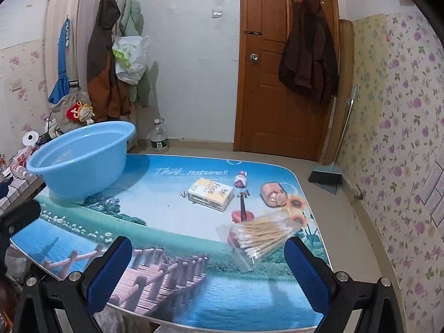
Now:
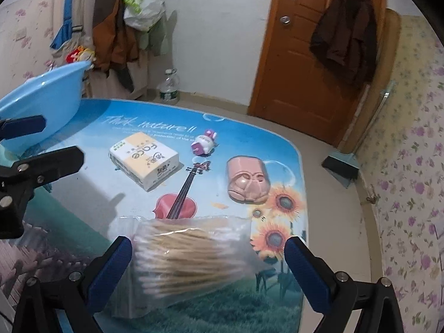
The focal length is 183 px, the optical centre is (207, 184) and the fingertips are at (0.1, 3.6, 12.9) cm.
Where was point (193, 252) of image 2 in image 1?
[266, 230]
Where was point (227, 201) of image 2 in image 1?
[267, 208]
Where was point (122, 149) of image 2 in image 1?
[198, 189]
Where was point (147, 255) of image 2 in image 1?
[246, 236]
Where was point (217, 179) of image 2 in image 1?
[256, 198]
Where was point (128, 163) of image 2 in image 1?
[208, 196]
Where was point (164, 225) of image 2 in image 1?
[245, 223]
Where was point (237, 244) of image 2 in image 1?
[285, 221]
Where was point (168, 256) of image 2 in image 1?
[256, 234]
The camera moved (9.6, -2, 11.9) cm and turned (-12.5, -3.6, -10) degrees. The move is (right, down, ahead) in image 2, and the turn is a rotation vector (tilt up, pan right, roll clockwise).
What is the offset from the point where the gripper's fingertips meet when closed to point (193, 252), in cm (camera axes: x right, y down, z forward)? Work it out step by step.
Match in image 1: (266, 230)
Lens distortion: too large to triangulate
Depth ≈ 11.2 cm
Right of the camera ≈ -0.9 cm
Down from the camera ≈ 4.4 cm
Offset = (right, down, depth) - fingertips = (-0.9, 4.4, 11.2) - (0.1, 3.6, 12.9) = (-1.0, 0.8, -1.7) cm
Between the fingers? yes
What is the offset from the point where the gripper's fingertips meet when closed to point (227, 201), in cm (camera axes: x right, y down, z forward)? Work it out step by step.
Match in image 1: (267, 208)
Lens distortion: small
Without the rotation = (267, 208) rotated by (12.5, 3.6, 10) degrees = (278, 179)
Parallax in x = 278 - 227 = 51 px
Pixels from centre = 278 - 207 = 71 px
Depth = (focal length · move right - pixels from centre · move ahead) / parallax = (183 · 9.6 - 71 · 11.9) / 51 = (1756.8 - 844.9) / 51 = 911.9 / 51 = 17.9 cm
Right of the camera = (x - centre x) · depth / focal length = (227 - 207) · 17.9 / 183 = 2.0 cm
Down from the camera = (y - centre y) · depth / focal length = (201 - 184) · 17.9 / 183 = 1.7 cm
Offset = (right, down, depth) - fingertips = (2.0, 1.7, 17.9) - (0.1, 3.6, 12.9) = (1.9, -1.9, 5.0) cm
Between the fingers? no
